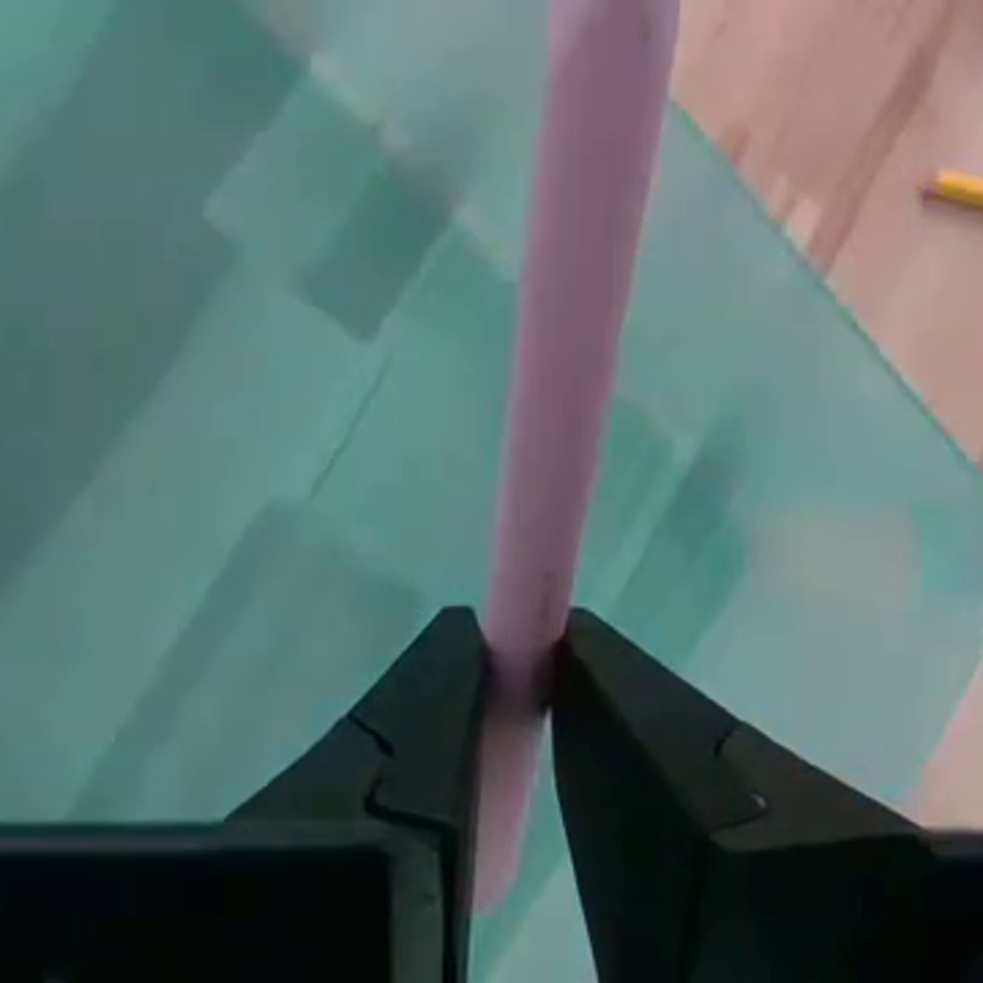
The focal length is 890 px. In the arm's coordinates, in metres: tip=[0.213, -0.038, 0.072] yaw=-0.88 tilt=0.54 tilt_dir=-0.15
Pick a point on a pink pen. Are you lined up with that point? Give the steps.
Pink pen: at (610, 42)
Going straight down, the gripper lands at: (333, 589)
Error right in the picture ≈ -0.014 m (as if seen from straight overhead; perspective puts the point's pixel right of the landing spot)
Error up in the picture ≈ 0.054 m
Picture right, in the arm's axes = (cos(yaw), sin(yaw)) = (cos(-0.88), sin(-0.88)) = (0.637, -0.771)
Picture up, in the arm's axes = (-sin(yaw), cos(yaw)) = (0.771, 0.637)
Move = error right * picture right + error up * picture up = -0.014 * (0.637, -0.771) + 0.054 * (0.771, 0.637) = (0.033, 0.045) m
New position = tip + move = (0.213, -0.038) + (0.033, 0.045) = (0.246, 0.007) m
Distance to move = sqrt(0.033^2 + 0.045^2) = 0.056 m
Lined up (within 0.02 m)? 0.056 >= 0.02, so no
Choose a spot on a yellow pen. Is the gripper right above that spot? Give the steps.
Yellow pen: at (978, 192)
Going straight down, the gripper lands at: (333, 589)
Error right in the picture ≈ 0.205 m
Error up in the picture ≈ 0.112 m
Picture right, in the arm's axes = (cos(yaw), sin(yaw)) = (cos(-0.88), sin(-0.88)) = (0.637, -0.771)
Picture up, in the arm's axes = (-sin(yaw), cos(yaw)) = (0.771, 0.637)
Move = error right * picture right + error up * picture up = 0.205 * (0.637, -0.771) + 0.112 * (0.771, 0.637) = (0.217, -0.087) m
New position = tip + move = (0.213, -0.038) + (0.217, -0.087) = (0.430, -0.125) m
Distance to move = sqrt(0.217^2 + (-0.087)^2) = 0.234 m
Lined up (within 0.02 m)? 0.234 >= 0.02, so no
